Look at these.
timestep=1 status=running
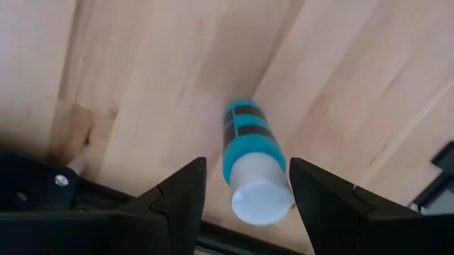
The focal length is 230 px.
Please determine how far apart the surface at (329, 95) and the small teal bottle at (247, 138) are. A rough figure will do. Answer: 97 mm
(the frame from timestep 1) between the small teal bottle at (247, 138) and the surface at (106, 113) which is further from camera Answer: the surface at (106, 113)
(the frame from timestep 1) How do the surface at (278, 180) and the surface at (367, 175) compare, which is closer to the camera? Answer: the surface at (278, 180)
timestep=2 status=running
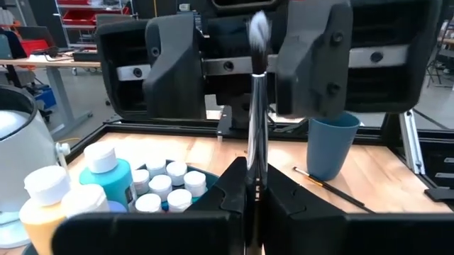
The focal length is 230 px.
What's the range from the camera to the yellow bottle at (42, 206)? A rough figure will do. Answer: 187 mm
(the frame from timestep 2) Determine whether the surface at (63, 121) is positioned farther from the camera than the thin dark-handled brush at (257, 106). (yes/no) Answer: yes
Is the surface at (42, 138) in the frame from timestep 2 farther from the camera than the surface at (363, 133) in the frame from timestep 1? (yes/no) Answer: yes
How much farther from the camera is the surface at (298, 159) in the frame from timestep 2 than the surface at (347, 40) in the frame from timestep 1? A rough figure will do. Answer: 341 mm
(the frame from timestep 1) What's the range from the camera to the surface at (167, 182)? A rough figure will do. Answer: 79 mm
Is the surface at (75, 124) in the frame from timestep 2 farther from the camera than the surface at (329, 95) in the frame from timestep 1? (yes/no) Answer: yes
